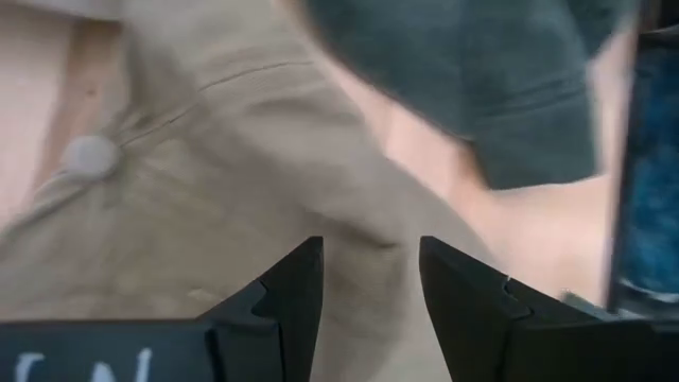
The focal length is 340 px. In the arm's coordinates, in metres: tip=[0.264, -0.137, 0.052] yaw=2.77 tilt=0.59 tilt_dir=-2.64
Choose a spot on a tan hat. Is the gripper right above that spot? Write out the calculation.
Tan hat: pixel (212, 191)
Going straight down, the gripper lands at: (313, 245)
Offset right in the image ≈ -0.046 m
Offset up in the image ≈ 0.024 m
Image right, in the arm's axes = (cos(yaw), sin(yaw)) = (cos(2.77), sin(2.77)) = (-0.932, 0.363)
Image up, in the arm's axes = (-sin(yaw), cos(yaw)) = (-0.363, -0.932)
Move = offset right × image right + offset up × image up = -0.046 × (-0.932, 0.363) + 0.024 × (-0.363, -0.932) = (0.034, -0.039) m
New position = tip + move = (0.264, -0.137) + (0.034, -0.039) = (0.298, -0.176) m
Length of the move = √(0.034² + (-0.039)²) = 0.052 m
Lined up (within 0.02 m)? 0.052 ≥ 0.02, so no
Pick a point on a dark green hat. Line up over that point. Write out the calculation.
Dark green hat: pixel (479, 73)
Going straight down, the gripper lands at: (313, 245)
Offset right in the image ≈ 0.100 m
Offset up in the image ≈ 0.099 m
Image right, in the arm's axes = (cos(yaw), sin(yaw)) = (cos(2.77), sin(2.77)) = (-0.932, 0.363)
Image up, in the arm's axes = (-sin(yaw), cos(yaw)) = (-0.363, -0.932)
Move = offset right × image right + offset up × image up = 0.100 × (-0.932, 0.363) + 0.099 × (-0.363, -0.932) = (-0.129, -0.056) m
New position = tip + move = (0.264, -0.137) + (-0.129, -0.056) = (0.135, -0.193) m
Length of the move = √((-0.129)² + (-0.056)²) = 0.141 m
Lined up to begin with (within 0.02 m)? 0.141 ≥ 0.02, so no
